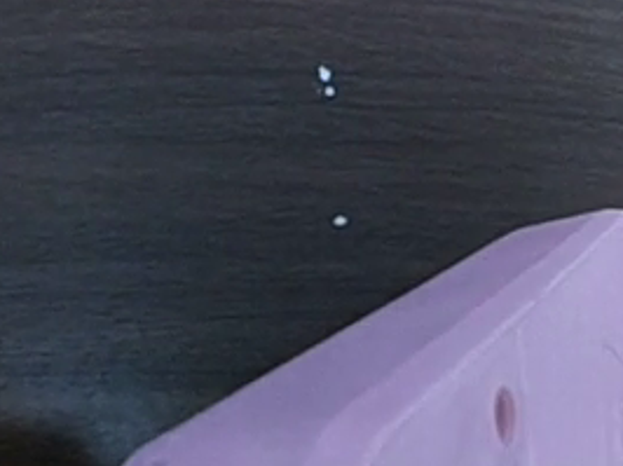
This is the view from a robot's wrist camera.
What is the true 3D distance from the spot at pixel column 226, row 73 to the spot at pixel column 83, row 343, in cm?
I get 6.9 cm.
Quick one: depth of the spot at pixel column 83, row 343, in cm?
The spot at pixel column 83, row 343 sits about 14.3 cm away.
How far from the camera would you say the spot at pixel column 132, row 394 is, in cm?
Around 14.2 cm.
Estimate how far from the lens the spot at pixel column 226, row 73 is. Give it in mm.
Around 177 mm.
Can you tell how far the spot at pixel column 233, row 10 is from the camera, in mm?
I'd say 184 mm.
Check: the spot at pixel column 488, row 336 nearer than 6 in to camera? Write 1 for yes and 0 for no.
1
